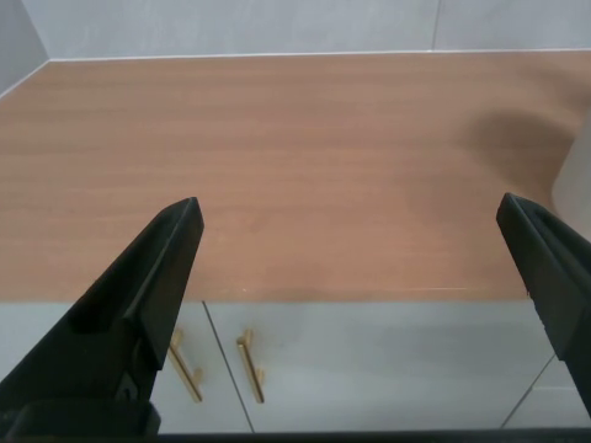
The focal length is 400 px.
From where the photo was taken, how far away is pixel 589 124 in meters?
0.348

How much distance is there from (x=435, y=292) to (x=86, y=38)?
844 millimetres

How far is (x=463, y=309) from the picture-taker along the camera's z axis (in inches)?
14.23

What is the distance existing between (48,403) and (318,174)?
1.459 ft

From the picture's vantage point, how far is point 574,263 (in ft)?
0.296

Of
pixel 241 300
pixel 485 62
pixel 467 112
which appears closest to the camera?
pixel 241 300

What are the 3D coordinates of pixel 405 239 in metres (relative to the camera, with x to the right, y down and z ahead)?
(0.113, 0.018, 0.400)

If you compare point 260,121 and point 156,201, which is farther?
point 260,121

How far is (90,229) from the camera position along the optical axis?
0.450 meters

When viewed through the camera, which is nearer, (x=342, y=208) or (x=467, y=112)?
(x=342, y=208)

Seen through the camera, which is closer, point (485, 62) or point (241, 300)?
point (241, 300)

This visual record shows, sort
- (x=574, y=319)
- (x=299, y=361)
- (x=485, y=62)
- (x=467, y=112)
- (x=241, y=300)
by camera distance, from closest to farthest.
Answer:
1. (x=574, y=319)
2. (x=241, y=300)
3. (x=299, y=361)
4. (x=467, y=112)
5. (x=485, y=62)

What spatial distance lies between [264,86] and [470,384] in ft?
1.863

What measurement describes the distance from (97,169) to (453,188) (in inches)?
17.82

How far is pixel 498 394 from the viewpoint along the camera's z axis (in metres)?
0.528

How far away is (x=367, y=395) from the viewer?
540 mm

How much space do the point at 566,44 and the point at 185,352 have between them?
885 millimetres

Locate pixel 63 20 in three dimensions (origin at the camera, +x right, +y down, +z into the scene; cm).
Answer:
(-45.1, -39.3, 80.6)

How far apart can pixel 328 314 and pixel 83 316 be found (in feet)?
1.026

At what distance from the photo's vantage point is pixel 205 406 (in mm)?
595

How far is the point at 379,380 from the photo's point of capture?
499 mm

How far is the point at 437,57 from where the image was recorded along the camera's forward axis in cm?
76.7

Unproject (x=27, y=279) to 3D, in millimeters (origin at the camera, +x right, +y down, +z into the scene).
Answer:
(-259, 57, 401)
